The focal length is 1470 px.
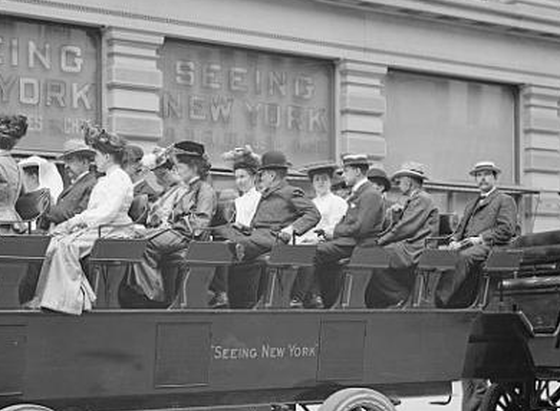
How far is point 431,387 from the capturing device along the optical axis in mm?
11784

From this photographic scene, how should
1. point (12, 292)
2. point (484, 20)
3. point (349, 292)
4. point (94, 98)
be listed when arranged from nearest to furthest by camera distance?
point (12, 292)
point (349, 292)
point (94, 98)
point (484, 20)

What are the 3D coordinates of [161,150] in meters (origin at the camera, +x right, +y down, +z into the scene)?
(-0.92, -0.43, 11.43)

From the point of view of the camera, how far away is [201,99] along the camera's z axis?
808 inches

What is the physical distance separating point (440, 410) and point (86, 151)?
9005 millimetres

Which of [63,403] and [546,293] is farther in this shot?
[546,293]

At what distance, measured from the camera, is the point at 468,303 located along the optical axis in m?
12.2

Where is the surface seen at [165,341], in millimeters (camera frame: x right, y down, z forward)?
(-788, 932, 10198)

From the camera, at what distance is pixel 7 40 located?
18306 mm

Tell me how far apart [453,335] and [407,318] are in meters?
0.56

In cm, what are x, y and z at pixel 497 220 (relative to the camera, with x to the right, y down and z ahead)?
(185, 12, 1265)

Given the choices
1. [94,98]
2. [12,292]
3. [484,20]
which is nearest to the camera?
[12,292]

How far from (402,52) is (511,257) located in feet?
36.2

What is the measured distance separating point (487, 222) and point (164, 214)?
3.14 m

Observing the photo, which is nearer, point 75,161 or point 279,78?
point 75,161

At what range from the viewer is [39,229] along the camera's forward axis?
1088cm

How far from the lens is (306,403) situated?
36.5 feet

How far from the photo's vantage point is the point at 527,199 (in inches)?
984

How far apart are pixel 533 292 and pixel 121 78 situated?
8329 mm

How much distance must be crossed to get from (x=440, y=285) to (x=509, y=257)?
2.07ft

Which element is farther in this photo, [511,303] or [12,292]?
[511,303]

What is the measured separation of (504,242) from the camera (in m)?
12.8

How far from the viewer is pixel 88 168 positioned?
1106 centimetres
